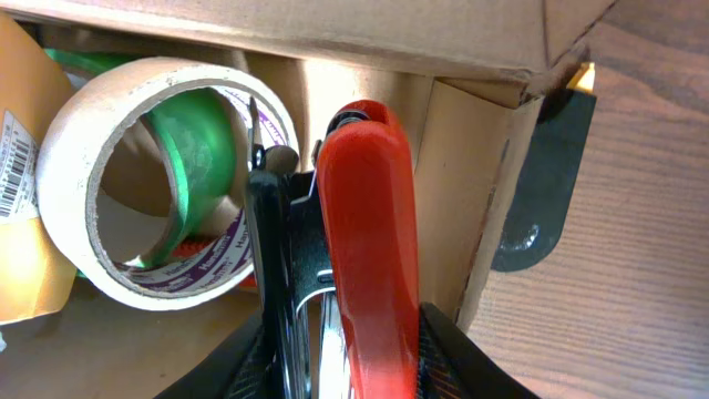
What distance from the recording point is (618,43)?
0.495 feet

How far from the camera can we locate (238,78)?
12.7cm

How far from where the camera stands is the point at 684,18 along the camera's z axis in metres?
0.146

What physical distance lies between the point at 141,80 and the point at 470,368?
0.115 meters

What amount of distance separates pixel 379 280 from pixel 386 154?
25 mm

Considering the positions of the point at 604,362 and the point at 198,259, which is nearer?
the point at 198,259

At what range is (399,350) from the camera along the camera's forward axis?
76mm

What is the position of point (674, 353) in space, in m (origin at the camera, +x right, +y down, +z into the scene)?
(0.185, 0.089, 0.204)

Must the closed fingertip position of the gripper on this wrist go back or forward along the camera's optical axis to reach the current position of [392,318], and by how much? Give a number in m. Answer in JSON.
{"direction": "back", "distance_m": 0.021}

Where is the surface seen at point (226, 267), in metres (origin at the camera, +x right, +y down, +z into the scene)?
(-0.052, 0.029, 0.150)

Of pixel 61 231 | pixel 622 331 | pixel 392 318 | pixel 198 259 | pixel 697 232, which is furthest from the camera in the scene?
pixel 622 331

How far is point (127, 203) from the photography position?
0.630 feet

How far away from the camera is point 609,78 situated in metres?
0.156

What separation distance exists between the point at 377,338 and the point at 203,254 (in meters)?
0.108

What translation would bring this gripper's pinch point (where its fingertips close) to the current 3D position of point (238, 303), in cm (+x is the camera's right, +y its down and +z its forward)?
(-6.2, 2.3, 10.2)

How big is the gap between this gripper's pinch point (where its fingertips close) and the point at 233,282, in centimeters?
7.0

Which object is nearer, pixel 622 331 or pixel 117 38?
pixel 117 38

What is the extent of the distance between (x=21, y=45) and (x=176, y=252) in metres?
0.089

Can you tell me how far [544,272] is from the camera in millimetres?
192

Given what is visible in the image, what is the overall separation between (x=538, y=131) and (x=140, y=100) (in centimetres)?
15.0

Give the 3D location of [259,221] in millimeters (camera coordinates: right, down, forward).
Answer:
(-19, 5, 73)

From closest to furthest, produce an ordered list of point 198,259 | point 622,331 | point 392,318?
point 392,318 → point 198,259 → point 622,331

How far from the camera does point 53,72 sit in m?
0.121

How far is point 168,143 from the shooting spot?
0.429 ft

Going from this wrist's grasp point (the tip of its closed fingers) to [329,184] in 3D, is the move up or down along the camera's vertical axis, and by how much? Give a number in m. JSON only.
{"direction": "up", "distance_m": 0.037}

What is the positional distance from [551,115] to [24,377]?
241mm

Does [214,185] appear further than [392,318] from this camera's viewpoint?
Yes
